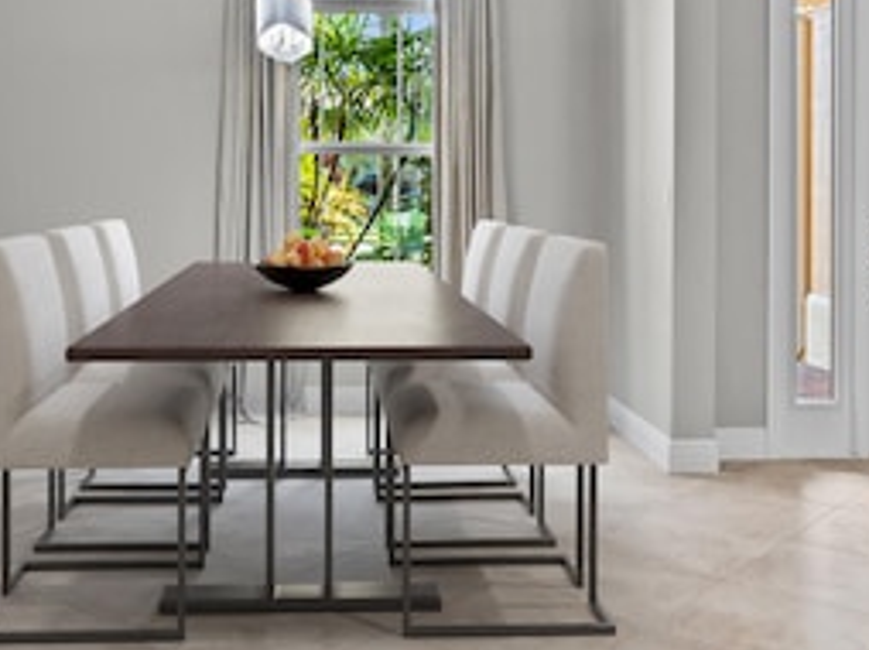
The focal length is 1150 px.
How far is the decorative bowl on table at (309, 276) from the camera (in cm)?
355.5
